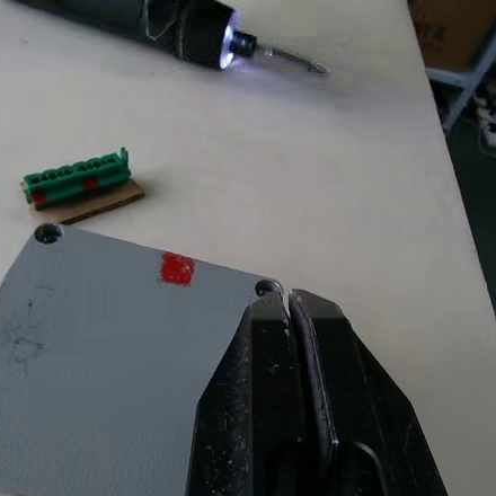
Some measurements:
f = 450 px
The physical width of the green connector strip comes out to 1.4 cm.
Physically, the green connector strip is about 4.7 cm in length.
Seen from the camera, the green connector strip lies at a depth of 19.3 cm.
